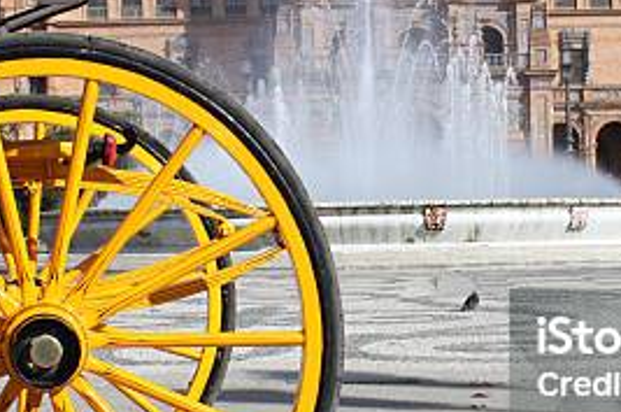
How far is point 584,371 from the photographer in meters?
7.37

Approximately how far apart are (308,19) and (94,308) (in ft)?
228

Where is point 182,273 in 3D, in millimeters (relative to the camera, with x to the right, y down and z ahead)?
(-251, 132, 2973)

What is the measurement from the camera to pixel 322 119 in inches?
2520

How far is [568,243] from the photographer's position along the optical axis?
83.5 feet

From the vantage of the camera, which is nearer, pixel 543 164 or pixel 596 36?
pixel 543 164

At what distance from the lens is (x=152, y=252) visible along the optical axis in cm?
2453

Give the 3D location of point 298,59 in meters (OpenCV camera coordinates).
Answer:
(-0.54, -6.95, 71.52)

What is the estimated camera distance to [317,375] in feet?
9.06

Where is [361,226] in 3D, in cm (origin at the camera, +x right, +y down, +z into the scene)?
(86, 35, 2522)

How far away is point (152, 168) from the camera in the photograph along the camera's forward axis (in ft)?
13.1

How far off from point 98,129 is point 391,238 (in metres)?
21.7

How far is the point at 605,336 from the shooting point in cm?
832

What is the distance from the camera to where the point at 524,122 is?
71334 mm

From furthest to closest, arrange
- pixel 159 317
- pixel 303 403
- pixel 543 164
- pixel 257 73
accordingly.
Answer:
pixel 257 73 > pixel 543 164 > pixel 159 317 > pixel 303 403

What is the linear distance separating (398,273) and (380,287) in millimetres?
4025

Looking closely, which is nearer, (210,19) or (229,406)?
(229,406)

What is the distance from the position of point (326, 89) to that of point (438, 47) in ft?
19.8

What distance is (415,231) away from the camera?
2524 cm

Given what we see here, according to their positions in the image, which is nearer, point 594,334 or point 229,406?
point 229,406

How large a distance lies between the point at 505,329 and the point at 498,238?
1510 cm

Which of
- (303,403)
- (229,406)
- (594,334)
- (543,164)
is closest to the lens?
(303,403)

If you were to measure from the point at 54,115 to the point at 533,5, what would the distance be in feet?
227
